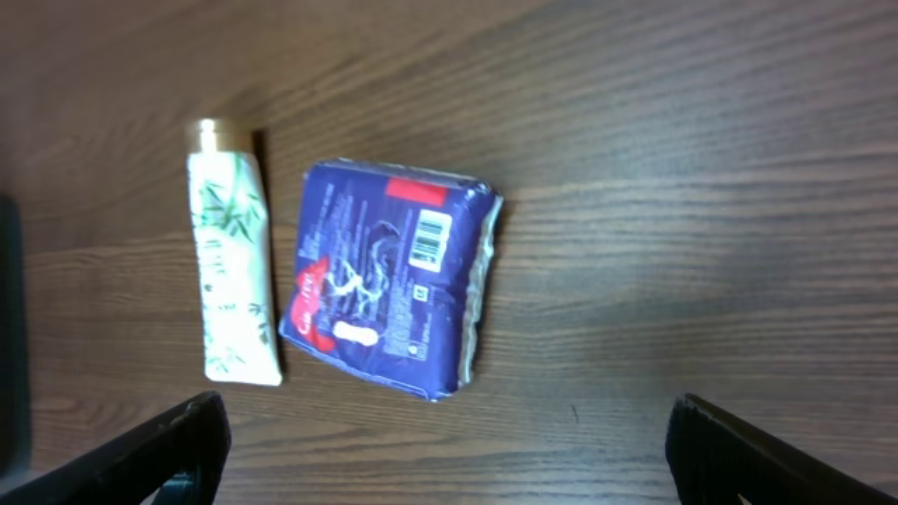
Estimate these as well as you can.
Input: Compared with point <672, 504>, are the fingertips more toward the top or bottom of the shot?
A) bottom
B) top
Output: B
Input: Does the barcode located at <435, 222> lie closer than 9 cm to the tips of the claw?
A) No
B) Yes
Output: A
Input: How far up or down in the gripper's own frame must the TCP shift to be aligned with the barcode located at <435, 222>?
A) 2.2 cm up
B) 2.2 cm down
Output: B
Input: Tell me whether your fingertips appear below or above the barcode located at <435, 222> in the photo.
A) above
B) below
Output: B
